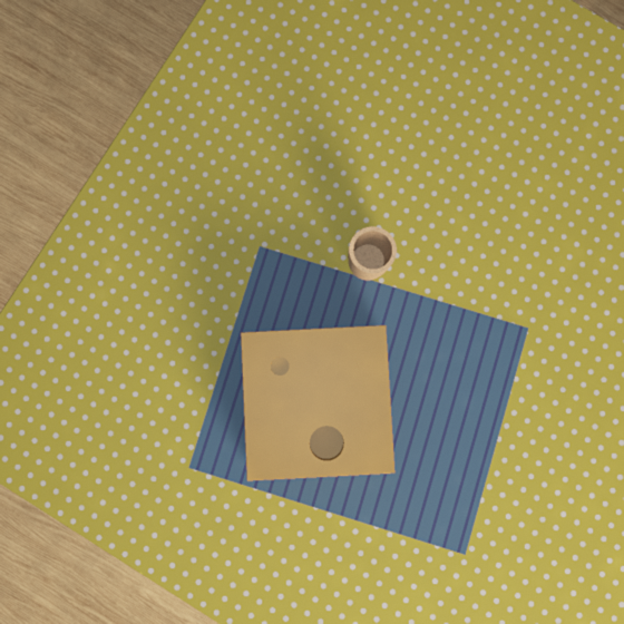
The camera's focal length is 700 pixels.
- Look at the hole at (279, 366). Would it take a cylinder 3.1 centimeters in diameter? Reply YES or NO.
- NO
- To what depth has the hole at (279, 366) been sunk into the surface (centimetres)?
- 0.4 centimeters
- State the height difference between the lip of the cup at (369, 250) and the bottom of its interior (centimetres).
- 7.0 centimeters
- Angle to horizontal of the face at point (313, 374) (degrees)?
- 0°
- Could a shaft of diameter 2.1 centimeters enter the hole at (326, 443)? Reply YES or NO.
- YES
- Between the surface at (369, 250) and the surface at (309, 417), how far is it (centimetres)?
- 22.6 centimeters
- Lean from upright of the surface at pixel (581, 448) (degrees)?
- 90°
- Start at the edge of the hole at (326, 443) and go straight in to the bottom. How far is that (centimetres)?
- 2.1 centimeters
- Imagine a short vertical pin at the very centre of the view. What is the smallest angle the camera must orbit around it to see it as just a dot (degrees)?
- 6°
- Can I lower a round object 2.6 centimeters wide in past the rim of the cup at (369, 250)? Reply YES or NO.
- YES
